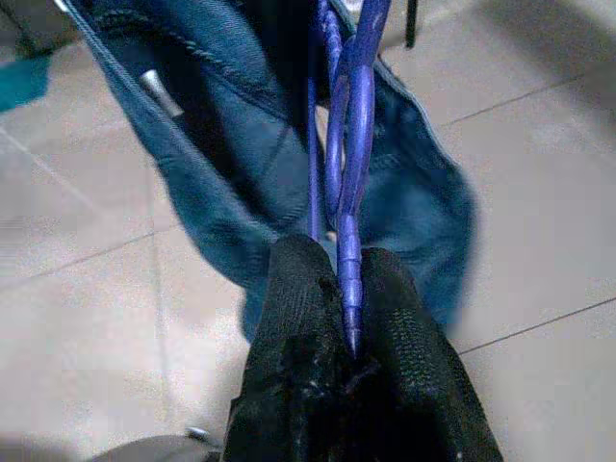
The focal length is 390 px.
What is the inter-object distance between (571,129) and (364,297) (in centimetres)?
105.5

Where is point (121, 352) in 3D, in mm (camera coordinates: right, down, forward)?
(-425, 294, 899)

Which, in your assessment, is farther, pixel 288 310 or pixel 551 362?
pixel 551 362

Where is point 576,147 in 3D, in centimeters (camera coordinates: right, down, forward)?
(62.0, -17.9, 87.5)

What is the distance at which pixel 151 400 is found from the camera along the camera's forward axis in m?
0.83

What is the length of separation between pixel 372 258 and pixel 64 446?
1.02m

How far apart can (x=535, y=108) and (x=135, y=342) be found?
3.663 feet

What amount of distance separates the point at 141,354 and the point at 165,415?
151 millimetres

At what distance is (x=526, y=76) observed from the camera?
3.268ft

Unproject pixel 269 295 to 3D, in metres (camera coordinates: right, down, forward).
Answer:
(-0.006, 0.013, 0.071)

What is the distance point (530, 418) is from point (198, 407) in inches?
24.58

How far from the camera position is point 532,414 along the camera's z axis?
657 millimetres

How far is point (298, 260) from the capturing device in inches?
2.99

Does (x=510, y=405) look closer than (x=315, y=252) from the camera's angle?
No

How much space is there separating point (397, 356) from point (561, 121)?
1074 mm

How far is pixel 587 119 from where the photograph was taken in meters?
0.90

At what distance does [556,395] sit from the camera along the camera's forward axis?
26.11 inches

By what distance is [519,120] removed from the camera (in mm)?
938

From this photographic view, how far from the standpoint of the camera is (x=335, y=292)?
7.1cm

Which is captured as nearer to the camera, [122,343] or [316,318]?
[316,318]

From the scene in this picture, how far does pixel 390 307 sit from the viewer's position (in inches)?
2.65

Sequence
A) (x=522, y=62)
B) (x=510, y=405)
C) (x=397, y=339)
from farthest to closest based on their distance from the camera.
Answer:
(x=522, y=62) > (x=510, y=405) > (x=397, y=339)

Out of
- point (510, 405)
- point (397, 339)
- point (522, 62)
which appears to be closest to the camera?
point (397, 339)
